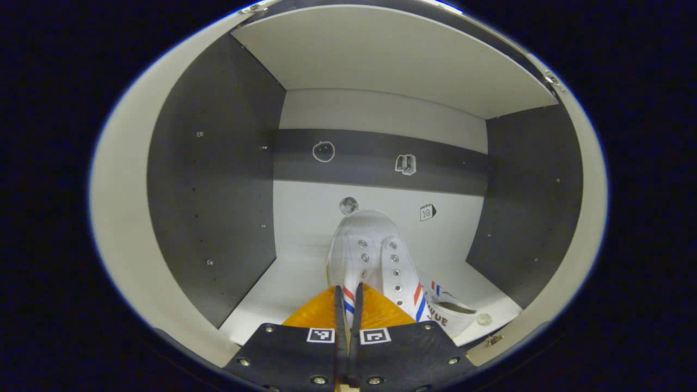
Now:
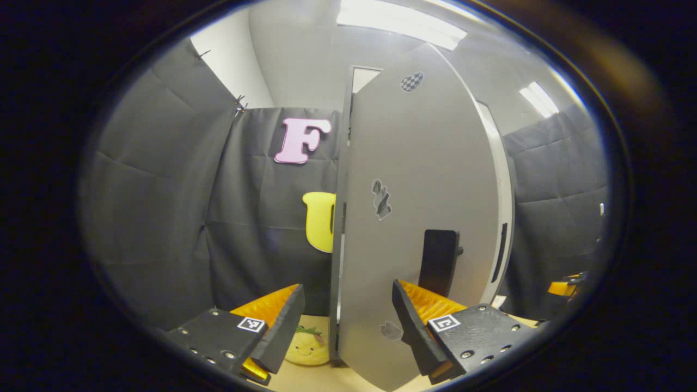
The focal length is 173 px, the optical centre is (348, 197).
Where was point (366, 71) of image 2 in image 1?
[341, 5]
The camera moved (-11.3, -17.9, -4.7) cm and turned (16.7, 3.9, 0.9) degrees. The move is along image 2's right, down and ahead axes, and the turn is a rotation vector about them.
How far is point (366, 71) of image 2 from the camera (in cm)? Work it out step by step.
Match in image 1: (341, 5)
Lens distortion: too large to triangulate
Depth by eye ≈ 42.3 cm
